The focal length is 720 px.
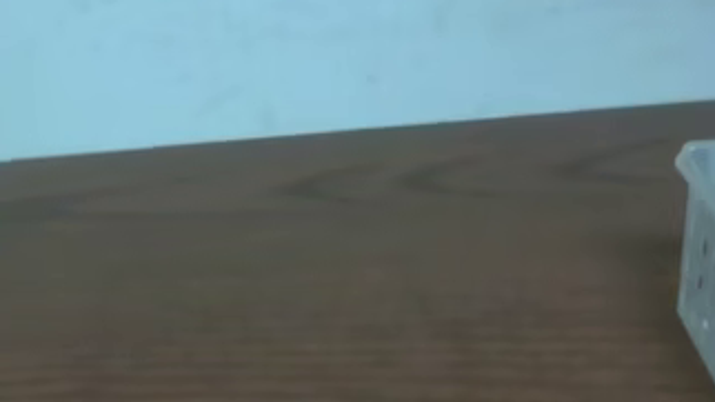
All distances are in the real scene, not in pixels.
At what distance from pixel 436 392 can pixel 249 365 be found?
0.10m

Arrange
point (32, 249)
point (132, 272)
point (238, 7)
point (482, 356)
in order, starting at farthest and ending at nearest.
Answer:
point (238, 7) → point (32, 249) → point (132, 272) → point (482, 356)

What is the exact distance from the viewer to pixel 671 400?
331 millimetres

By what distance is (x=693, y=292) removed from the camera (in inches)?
13.92

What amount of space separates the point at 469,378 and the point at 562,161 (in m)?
0.25

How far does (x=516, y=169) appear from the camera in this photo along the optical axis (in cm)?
54.2

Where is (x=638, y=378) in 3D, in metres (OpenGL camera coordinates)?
(0.131, -0.084, -0.344)

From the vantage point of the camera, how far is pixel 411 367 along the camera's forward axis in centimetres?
35.9

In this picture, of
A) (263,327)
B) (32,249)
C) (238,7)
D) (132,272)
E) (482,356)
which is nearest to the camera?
(482,356)

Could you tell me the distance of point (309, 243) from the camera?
1.541ft

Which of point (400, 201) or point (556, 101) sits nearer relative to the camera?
point (400, 201)

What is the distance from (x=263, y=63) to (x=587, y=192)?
269 mm

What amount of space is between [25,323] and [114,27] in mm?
264

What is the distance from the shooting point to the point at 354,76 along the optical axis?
599 mm

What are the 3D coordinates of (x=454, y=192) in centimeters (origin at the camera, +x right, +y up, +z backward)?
(6.7, 0.6, -51.8)

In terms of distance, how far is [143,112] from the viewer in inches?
23.90

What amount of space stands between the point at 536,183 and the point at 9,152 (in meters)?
0.45

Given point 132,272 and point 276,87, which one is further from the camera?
point 276,87

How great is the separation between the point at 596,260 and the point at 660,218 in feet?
0.22

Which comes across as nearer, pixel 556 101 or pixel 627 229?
pixel 627 229

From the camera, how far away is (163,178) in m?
0.57

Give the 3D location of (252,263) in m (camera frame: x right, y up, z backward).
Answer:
(-0.067, -0.039, -0.452)

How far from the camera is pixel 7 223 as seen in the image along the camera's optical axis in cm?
52.4
